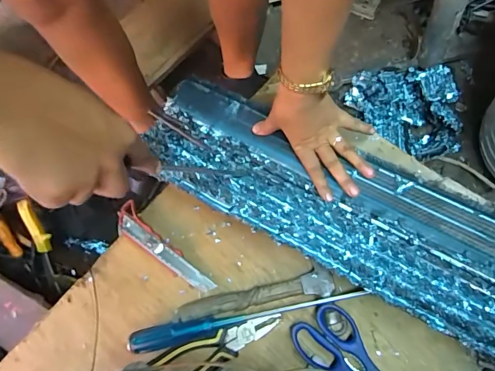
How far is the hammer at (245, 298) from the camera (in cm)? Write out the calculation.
Edge pixels: (177, 309), (334, 280)
Actual size parallel to the image plane ≈ 20.0 cm
Size in pixels = √((334 − 177)² + (309 − 280)²) = 160 px
Focal length ≈ 390 px
Depth = focal length × actual size ÷ size in pixels = 390 × 20.0 ÷ 160 = 48.8 cm
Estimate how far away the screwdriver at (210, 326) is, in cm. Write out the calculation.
Edge pixels: (126, 346), (360, 288)
Actual size parallel to the image plane ≈ 29.2 cm
Size in pixels = √((360 − 126)² + (346 − 288)²) = 241 px
Depth = focal length × actual size ÷ size in pixels = 390 × 29.2 ÷ 241 = 47.3 cm
